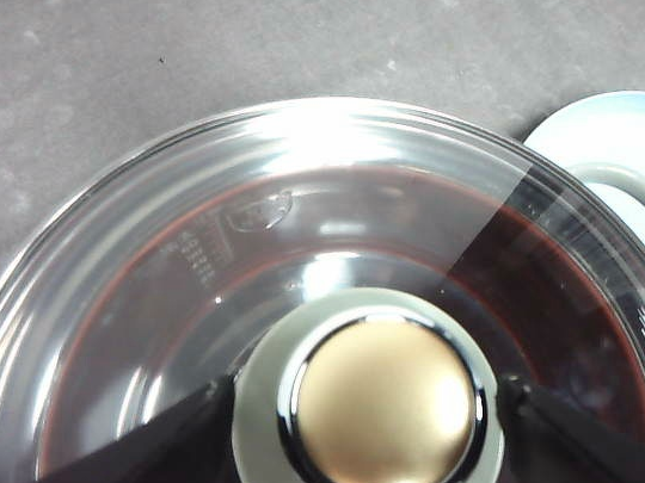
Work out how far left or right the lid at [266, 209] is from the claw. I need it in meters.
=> Something like 0.04 m to the left.
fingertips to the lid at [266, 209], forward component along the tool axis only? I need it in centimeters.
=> Roughly 9 cm.
